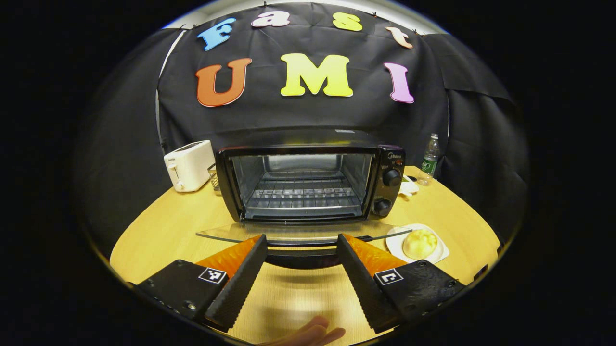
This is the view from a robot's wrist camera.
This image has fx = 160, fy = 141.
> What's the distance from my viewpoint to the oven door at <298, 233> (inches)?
10.8 inches
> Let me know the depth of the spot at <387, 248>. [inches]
8.7 inches
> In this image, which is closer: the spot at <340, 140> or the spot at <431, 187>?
the spot at <340, 140>
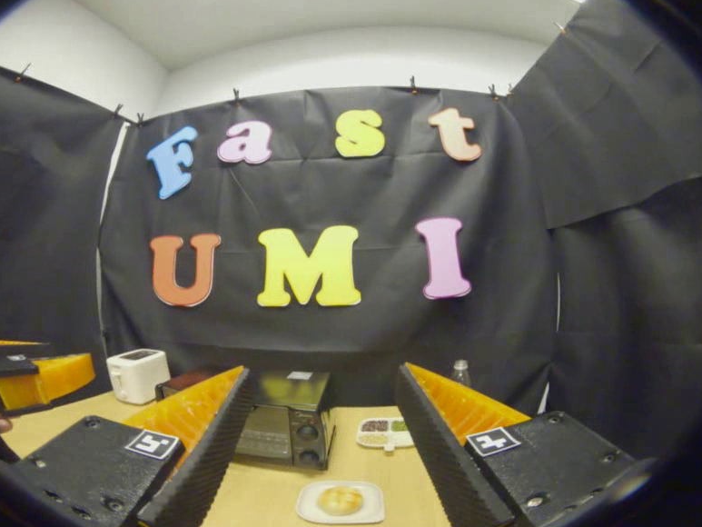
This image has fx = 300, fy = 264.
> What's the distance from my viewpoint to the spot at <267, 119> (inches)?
42.9 inches
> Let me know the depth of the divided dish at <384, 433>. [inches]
23.6 inches
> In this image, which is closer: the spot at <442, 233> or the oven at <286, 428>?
the oven at <286, 428>
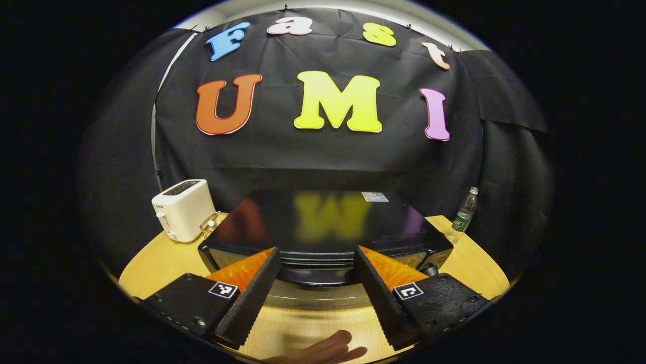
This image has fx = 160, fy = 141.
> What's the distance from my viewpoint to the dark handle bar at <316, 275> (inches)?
4.9 inches
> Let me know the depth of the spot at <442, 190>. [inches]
23.6 inches
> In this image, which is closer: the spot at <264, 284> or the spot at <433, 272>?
the spot at <264, 284>
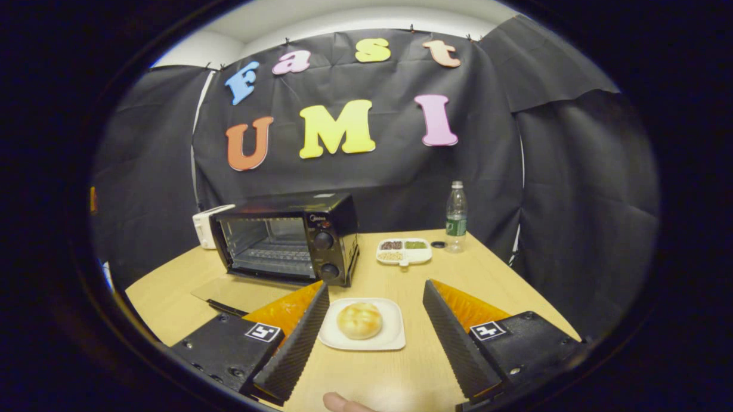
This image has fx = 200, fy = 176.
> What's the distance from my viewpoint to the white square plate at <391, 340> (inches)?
8.4 inches
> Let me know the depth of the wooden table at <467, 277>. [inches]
14.4 inches
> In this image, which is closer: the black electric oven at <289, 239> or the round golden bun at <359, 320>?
the round golden bun
